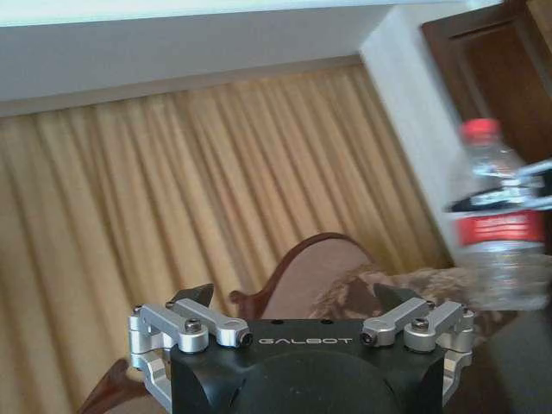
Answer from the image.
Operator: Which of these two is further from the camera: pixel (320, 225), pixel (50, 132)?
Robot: That would be pixel (320, 225).
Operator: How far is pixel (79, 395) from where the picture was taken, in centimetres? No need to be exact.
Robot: I'd estimate 177 centimeters.
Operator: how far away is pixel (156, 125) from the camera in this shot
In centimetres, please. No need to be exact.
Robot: It's roughly 225 centimeters from the lens.
